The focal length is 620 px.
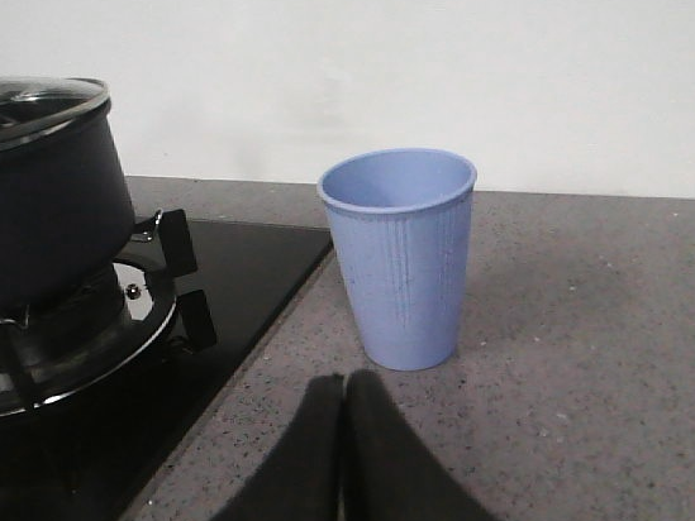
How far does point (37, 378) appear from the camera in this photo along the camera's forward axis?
35.4cm

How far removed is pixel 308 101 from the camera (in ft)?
1.901

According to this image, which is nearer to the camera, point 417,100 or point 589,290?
point 589,290

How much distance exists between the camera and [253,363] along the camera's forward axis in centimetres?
37.3

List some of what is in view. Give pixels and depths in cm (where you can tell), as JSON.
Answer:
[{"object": "glass lid", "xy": [15, 103]}, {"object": "cup", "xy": [401, 258], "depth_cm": 29.5}, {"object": "pot", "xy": [22, 208], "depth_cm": 31.2}]

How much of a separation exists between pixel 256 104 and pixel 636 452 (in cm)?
45.1

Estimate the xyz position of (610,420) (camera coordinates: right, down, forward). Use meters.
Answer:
(0.126, 0.077, 0.301)

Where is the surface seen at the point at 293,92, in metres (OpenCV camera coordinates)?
(-0.051, -0.157, 0.580)

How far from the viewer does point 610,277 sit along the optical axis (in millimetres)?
408

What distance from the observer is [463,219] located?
0.301m

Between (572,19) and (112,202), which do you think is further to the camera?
(572,19)

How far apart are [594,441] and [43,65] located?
0.637m

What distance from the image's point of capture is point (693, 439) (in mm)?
286

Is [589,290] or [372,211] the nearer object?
[372,211]

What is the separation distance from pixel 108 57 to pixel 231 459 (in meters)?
0.475

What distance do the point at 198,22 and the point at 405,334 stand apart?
39.8 cm

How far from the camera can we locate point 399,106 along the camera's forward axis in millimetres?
553

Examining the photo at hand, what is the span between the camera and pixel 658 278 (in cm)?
40.2
